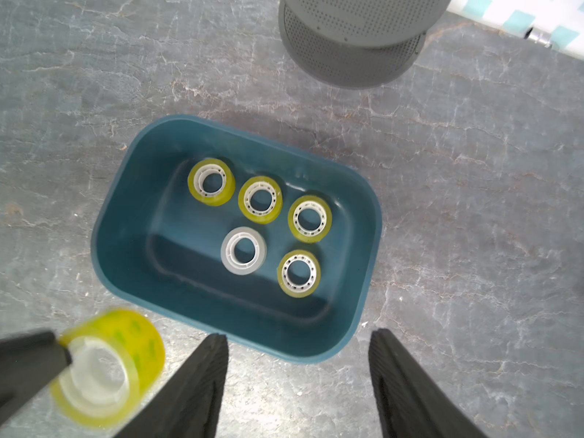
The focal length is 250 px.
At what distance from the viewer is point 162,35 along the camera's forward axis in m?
0.327

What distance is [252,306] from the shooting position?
0.875 ft

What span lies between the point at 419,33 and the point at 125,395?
35.0 cm

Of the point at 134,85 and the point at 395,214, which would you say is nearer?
the point at 395,214

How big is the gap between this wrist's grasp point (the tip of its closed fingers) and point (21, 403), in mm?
117

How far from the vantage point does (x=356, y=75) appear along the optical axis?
308 millimetres

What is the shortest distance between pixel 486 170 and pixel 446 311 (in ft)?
0.540

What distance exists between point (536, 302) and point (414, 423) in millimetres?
314

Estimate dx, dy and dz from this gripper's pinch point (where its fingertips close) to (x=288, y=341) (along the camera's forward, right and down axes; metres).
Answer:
(0.128, -0.007, 0.055)

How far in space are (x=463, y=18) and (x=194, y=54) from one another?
1.200 feet

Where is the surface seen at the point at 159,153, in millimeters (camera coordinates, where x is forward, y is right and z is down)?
(267, -143, -66)

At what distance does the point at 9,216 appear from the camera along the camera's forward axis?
0.296m

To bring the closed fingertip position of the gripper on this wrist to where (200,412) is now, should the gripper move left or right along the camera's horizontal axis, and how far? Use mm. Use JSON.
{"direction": "left", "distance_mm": 32}

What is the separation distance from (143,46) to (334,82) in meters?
0.257

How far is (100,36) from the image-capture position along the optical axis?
0.330 metres

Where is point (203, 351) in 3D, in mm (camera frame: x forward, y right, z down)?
(82, -29, 40)

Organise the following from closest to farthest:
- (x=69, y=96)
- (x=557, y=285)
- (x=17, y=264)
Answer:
1. (x=557, y=285)
2. (x=17, y=264)
3. (x=69, y=96)

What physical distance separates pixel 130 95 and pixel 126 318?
0.993ft

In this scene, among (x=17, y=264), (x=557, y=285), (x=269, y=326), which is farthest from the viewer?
(x=17, y=264)

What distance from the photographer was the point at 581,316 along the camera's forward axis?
0.858ft

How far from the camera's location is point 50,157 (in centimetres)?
30.6

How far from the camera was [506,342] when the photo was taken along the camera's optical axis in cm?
26.0

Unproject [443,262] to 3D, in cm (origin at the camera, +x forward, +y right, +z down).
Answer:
(27.4, 17.2, 4.5)

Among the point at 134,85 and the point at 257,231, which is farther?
the point at 134,85

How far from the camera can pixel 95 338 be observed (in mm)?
113

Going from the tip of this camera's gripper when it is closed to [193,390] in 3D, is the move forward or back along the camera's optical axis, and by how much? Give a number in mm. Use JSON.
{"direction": "back", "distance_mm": 26}
